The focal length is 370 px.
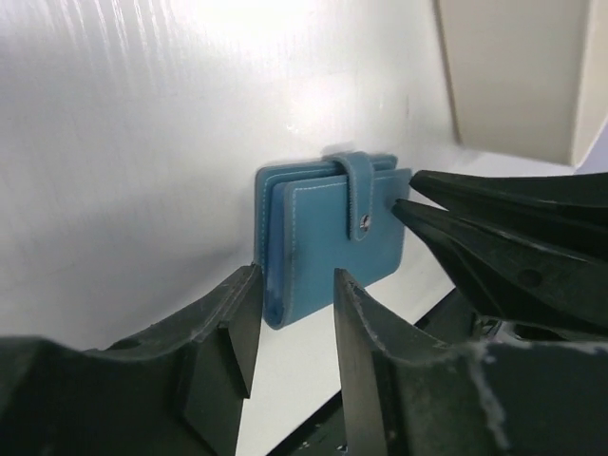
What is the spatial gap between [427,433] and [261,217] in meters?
0.136

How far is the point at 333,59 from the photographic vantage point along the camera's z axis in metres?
0.179

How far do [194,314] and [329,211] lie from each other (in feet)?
0.334

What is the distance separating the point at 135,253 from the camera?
5.44 inches

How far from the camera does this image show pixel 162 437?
60 millimetres

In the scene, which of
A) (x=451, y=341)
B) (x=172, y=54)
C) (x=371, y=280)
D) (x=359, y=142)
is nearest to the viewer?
(x=172, y=54)

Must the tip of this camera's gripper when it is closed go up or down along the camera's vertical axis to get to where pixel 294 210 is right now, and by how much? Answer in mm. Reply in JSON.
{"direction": "up", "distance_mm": 25}

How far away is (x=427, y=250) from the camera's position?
0.311 meters

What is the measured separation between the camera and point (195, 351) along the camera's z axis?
0.067m

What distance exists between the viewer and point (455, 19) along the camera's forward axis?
21.9 centimetres

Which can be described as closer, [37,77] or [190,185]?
[37,77]

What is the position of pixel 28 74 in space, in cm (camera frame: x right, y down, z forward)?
(-7.7, -4.3, 10.3)

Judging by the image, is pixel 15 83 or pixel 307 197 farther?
pixel 307 197

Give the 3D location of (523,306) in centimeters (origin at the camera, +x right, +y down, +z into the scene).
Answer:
(10.6, 3.7, 17.9)

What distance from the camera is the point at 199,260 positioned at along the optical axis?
0.521 ft

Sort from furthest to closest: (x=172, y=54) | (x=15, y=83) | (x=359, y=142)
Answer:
1. (x=359, y=142)
2. (x=172, y=54)
3. (x=15, y=83)

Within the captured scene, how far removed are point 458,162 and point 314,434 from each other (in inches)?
9.45

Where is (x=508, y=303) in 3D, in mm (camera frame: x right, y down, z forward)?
(102, 37, 186)

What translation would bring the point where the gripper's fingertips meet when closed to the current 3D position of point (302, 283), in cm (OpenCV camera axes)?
(0.3, 1.0, 3.2)

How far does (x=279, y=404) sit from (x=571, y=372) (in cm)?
22.4

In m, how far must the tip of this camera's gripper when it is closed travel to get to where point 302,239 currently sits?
0.027

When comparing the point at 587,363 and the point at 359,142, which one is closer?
the point at 587,363

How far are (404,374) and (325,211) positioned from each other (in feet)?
0.450

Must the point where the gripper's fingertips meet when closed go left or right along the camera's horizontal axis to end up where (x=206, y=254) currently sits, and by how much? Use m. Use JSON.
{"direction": "left", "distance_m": 0.038}

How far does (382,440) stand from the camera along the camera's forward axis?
0.207ft

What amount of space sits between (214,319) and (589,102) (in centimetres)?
30.3

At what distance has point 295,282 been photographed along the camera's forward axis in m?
0.178
